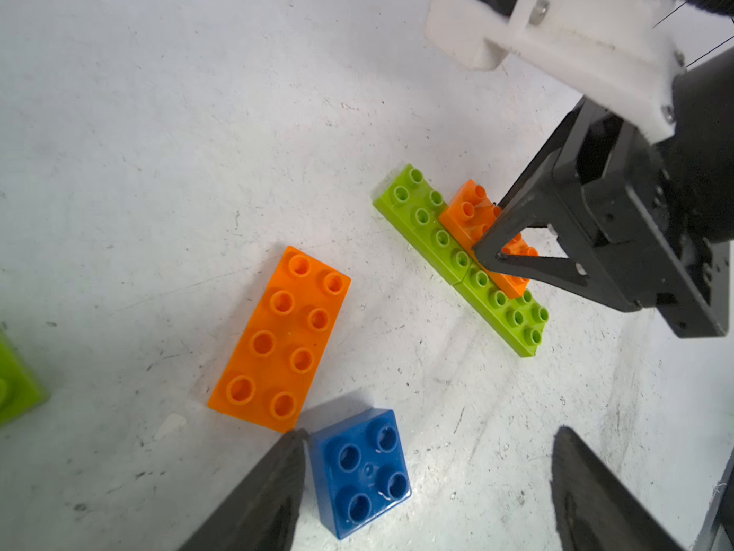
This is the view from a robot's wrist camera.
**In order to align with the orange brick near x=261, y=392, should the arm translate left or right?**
Left.

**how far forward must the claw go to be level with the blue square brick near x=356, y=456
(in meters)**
About 0.02 meters.

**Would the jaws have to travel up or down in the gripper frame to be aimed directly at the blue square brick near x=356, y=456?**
Down.

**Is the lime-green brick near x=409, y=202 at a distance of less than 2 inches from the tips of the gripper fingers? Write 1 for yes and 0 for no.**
0

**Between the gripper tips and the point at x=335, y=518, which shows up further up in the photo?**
The gripper tips.

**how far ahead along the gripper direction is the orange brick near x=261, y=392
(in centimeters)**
About 3 centimeters.

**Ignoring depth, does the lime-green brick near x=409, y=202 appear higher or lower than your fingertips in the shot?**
Higher.

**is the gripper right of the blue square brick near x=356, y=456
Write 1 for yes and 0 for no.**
1

